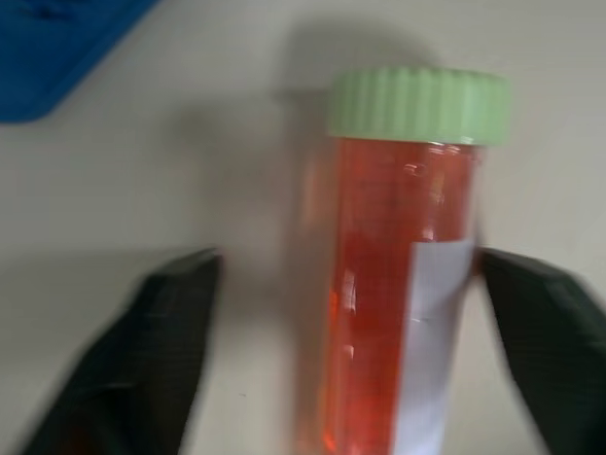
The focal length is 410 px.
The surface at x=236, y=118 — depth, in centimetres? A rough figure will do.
The surface at x=236, y=118 is at a depth of 9 centimetres.
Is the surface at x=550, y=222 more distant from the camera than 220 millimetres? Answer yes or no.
No
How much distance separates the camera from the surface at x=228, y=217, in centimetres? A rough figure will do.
From where the picture was taken, the surface at x=228, y=217 is about 10 centimetres away.
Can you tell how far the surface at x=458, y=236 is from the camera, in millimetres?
Seen from the camera, the surface at x=458, y=236 lies at a depth of 84 millimetres.
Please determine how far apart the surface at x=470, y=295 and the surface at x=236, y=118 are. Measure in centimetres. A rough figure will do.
The surface at x=470, y=295 and the surface at x=236, y=118 sit about 7 centimetres from each other.
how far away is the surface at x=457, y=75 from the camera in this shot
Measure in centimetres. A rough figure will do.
The z-distance from the camera to the surface at x=457, y=75 is 7 centimetres.
